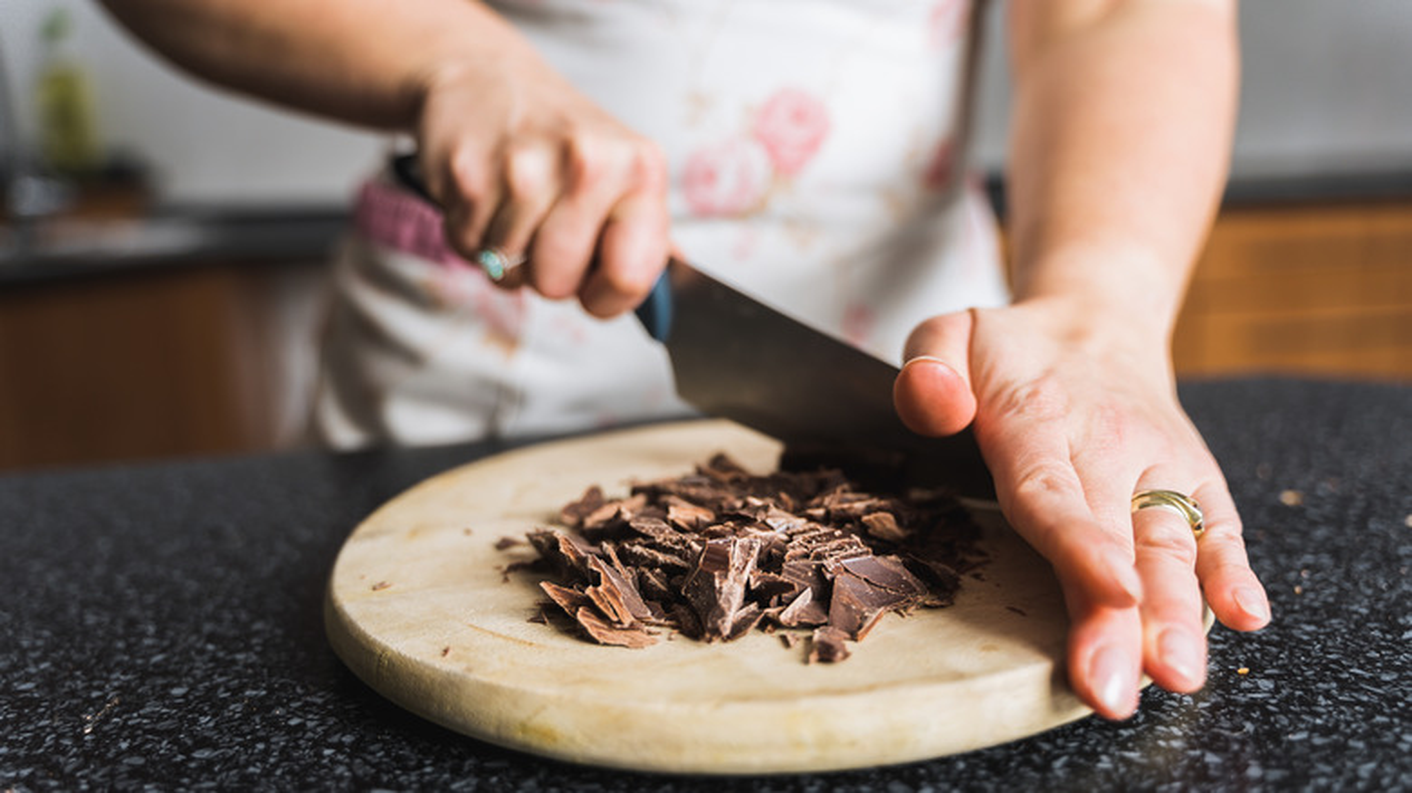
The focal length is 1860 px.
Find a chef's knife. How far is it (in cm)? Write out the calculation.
Pixel: (784, 373)
Edges: (393, 162), (991, 487)
Size in pixels = √((991 − 393)² + (487 − 162)²) = 681 px
Real size ≈ 26.7 cm
Depth = focal length × real size / size in pixels = 1860 × 26.7 / 681 = 72.9 cm
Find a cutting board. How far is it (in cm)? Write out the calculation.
Pixel: (674, 687)
Edges: (332, 583), (1076, 697)
Size in pixels = √((1076 − 332)² + (697 − 583)²) = 753 px
Real size ≈ 22.1 cm
Depth = focal length × real size / size in pixels = 1860 × 22.1 / 753 = 54.6 cm
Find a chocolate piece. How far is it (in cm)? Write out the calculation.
Pixel: (721, 583)
Edges: (706, 640), (734, 538)
Size in pixels = √((734 − 706)² + (640 − 538)²) = 106 px
Real size ≈ 3.2 cm
Depth = focal length × real size / size in pixels = 1860 × 3.2 / 106 = 56.2 cm
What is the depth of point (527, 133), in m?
0.697
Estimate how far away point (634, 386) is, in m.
0.950
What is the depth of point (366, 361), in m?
0.967
